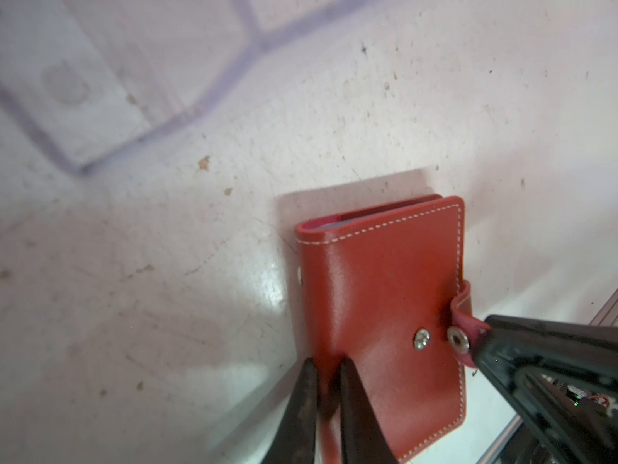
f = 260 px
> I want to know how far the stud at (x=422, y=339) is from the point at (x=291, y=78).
4.1 inches
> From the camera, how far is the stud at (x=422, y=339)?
4.1 inches
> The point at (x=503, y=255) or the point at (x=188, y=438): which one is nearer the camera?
The point at (x=188, y=438)
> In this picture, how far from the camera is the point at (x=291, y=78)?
3.2 inches
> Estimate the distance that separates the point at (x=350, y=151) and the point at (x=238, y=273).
2.2 inches
